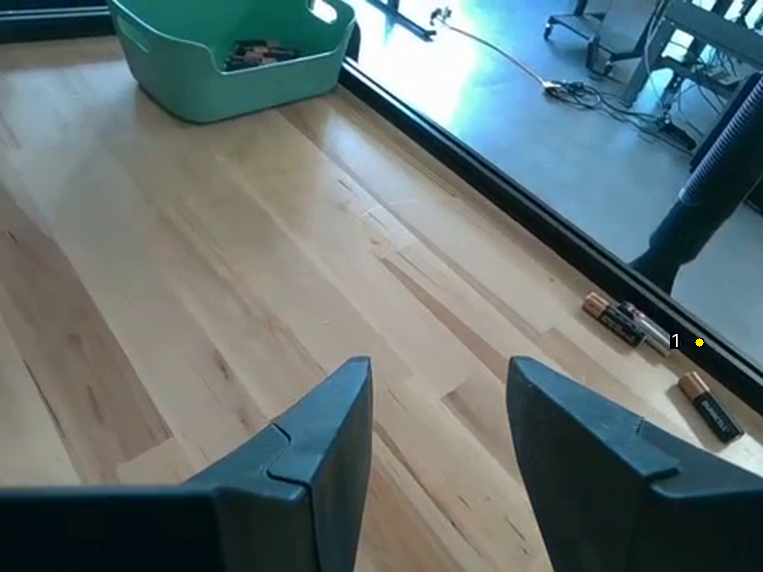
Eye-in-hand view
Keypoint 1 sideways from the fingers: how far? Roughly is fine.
8 inches to the right.
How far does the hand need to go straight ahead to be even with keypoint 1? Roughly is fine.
10 inches.
